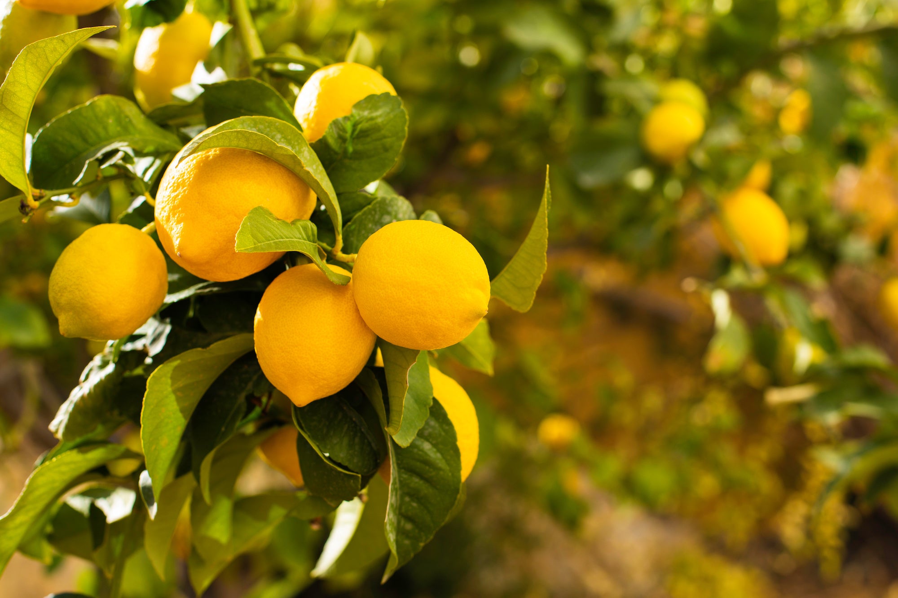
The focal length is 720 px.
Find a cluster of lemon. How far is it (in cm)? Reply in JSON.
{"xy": [301, 297], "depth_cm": 34.2}
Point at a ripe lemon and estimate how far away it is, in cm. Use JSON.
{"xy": [222, 208], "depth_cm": 33.7}
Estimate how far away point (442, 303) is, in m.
0.331
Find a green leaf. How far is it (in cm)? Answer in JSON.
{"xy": [421, 486], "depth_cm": 36.3}
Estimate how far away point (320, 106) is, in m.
0.395
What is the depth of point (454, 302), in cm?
33.2
